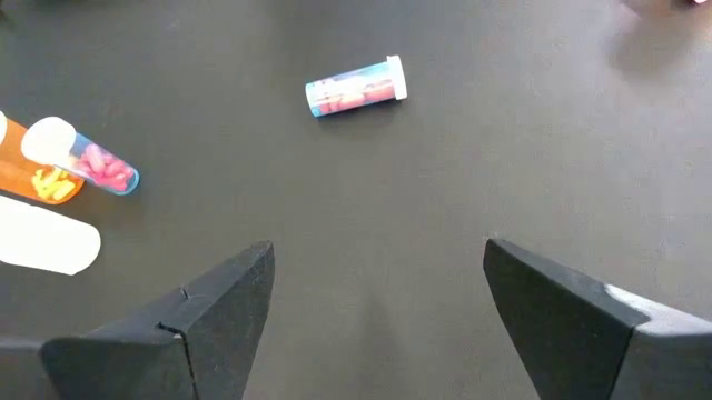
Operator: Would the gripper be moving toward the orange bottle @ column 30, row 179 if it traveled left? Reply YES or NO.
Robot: YES
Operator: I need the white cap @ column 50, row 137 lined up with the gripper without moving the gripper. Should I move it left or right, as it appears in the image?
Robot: Right
